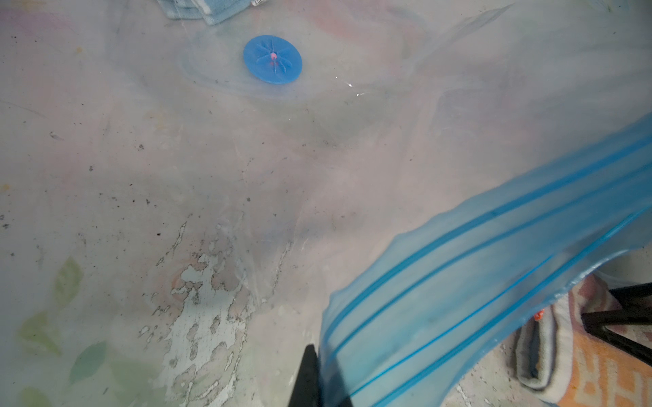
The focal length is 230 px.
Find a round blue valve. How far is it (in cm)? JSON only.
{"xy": [272, 58], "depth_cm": 21.7}
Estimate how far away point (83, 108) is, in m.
0.177
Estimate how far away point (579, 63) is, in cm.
31.5
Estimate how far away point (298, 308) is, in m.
0.184
